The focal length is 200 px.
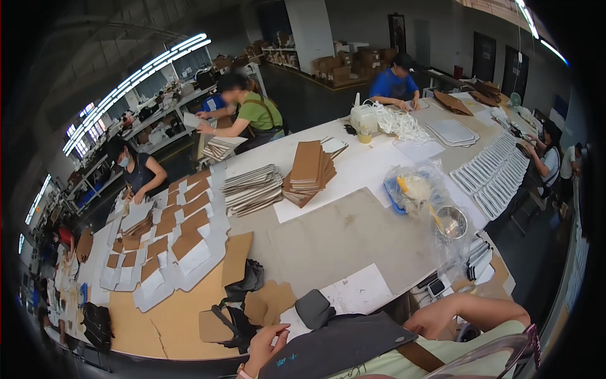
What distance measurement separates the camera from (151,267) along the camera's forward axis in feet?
2.766

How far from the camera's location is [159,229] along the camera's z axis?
3.400ft

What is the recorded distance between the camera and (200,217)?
1.027 metres

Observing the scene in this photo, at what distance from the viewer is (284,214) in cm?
94.0

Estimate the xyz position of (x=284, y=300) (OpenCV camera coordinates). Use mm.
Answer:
(-52, 404, 658)

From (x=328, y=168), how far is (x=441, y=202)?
587mm

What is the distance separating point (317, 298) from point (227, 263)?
1.359 feet

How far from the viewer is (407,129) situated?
111.7 centimetres

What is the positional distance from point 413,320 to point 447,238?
46.2 cm

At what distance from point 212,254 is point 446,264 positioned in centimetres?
104.2

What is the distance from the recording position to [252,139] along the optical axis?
4.813 ft

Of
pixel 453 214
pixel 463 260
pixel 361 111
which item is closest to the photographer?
pixel 463 260

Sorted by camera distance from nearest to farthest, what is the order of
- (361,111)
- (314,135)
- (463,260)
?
(463,260) → (361,111) → (314,135)

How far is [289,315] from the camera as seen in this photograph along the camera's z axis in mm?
613

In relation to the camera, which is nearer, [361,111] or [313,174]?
[313,174]

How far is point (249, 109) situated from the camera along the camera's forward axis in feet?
4.138

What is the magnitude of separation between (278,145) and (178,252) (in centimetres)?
97.0

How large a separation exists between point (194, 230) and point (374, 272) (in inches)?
37.06

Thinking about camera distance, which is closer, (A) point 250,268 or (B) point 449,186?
(A) point 250,268

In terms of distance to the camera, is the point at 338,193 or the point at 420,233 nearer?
the point at 420,233

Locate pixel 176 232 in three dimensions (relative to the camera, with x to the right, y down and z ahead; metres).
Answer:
(-0.735, 0.233, 0.992)

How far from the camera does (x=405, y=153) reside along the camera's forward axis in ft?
3.471

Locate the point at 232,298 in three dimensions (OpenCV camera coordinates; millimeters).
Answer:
(-268, 431, 689)
